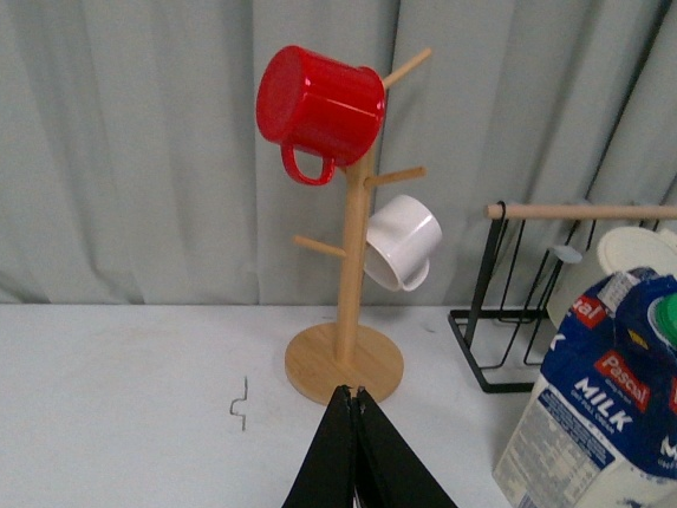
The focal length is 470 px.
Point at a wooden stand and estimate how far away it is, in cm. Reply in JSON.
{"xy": [342, 353], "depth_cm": 48.7}
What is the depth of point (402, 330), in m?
0.57
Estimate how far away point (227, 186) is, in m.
0.49
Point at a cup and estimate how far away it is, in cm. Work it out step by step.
Pixel: (320, 106)
Edge pixels: (297, 180), (334, 60)
Size in the image = √((334 − 297)² + (180 − 60)²) = 126 px
Real size ≈ 8.4 cm
Depth = focal length × real size / size in the image = 470 × 8.4 / 126 = 31.3 cm
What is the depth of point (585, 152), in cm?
47.1
